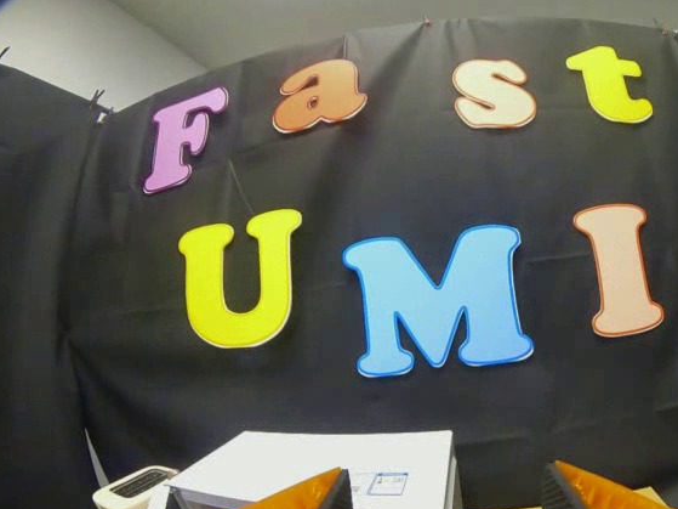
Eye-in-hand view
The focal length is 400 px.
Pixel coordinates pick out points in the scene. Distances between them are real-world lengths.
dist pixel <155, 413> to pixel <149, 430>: 6.4 centimeters
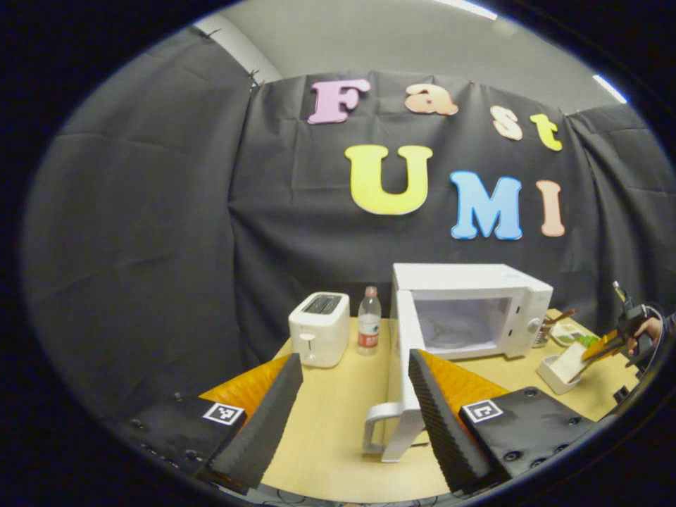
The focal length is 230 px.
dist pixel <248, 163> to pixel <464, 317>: 108.9 centimeters
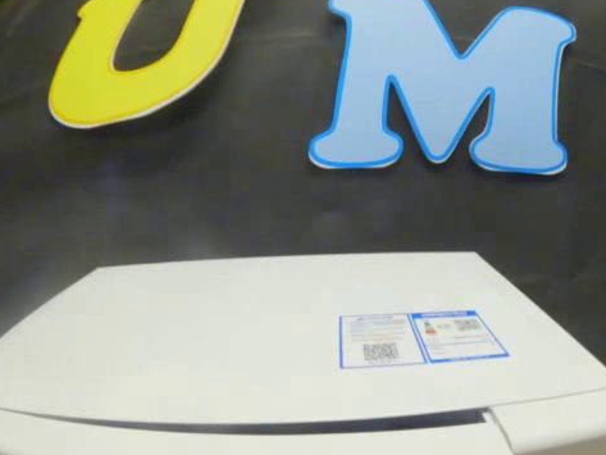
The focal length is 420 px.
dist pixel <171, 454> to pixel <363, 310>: 16.1 centimeters
